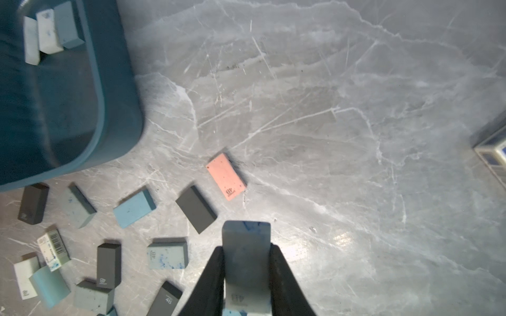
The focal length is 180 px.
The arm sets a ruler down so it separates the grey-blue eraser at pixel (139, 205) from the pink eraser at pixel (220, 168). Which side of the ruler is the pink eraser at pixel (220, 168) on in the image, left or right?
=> Right.
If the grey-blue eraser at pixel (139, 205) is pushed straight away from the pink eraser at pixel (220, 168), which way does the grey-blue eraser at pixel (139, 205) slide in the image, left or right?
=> Left.
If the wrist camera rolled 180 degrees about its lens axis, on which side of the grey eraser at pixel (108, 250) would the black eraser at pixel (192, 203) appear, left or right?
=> Left.
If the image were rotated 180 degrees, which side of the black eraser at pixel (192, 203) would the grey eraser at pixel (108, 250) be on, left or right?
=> Right.
